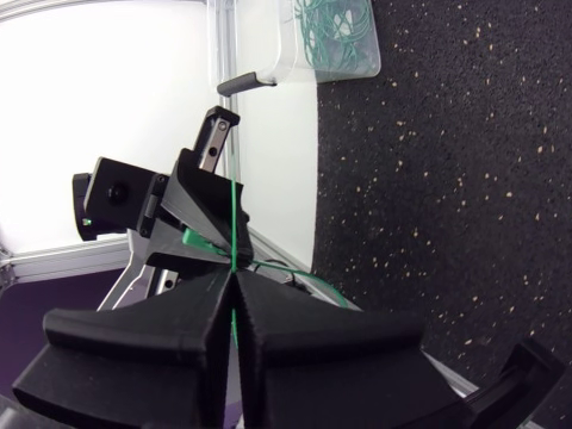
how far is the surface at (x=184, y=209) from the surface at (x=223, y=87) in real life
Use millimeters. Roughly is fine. approx 220 millimeters
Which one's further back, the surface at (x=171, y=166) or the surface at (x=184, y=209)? That's the surface at (x=171, y=166).
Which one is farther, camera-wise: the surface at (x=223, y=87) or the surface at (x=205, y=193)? The surface at (x=223, y=87) is more distant.
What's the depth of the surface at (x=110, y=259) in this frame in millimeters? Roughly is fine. It's 623 millimeters away.
